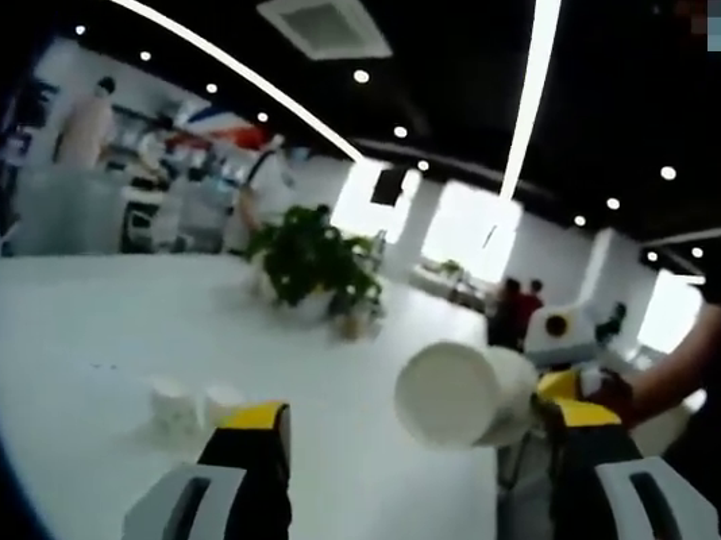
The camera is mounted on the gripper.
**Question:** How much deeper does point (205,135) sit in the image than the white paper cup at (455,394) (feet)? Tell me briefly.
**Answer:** 13.4 feet.

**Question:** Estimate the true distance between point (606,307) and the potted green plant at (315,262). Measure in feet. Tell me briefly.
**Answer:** ~16.1 feet

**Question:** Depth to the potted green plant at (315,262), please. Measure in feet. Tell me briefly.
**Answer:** Around 2.3 feet.

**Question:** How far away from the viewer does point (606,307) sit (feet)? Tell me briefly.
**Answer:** 11.1 feet.

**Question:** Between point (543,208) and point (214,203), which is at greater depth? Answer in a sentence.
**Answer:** Point (543,208), it's more distant.

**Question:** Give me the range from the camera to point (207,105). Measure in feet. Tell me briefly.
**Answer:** Looks like 13.2 feet.

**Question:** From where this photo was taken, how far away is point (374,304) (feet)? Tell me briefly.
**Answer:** Close to 2.8 feet.

